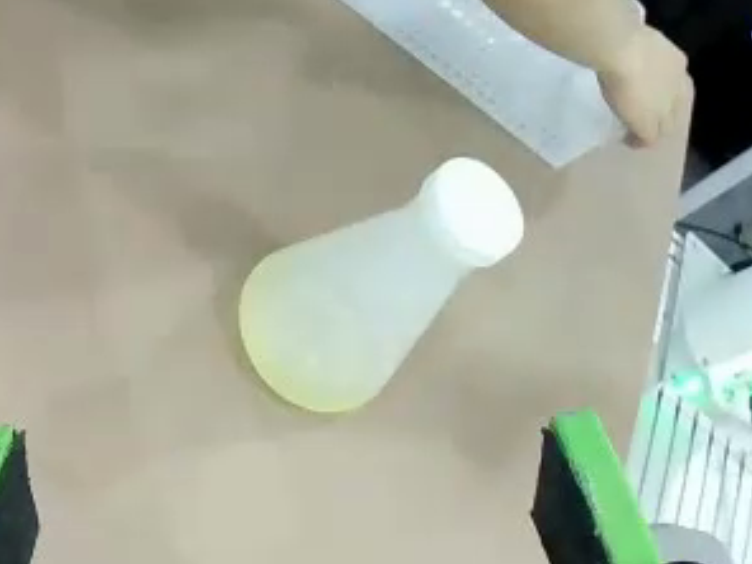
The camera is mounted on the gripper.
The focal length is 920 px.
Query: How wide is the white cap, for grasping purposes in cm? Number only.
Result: 5.1
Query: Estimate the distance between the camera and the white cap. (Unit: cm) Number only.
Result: 41.8
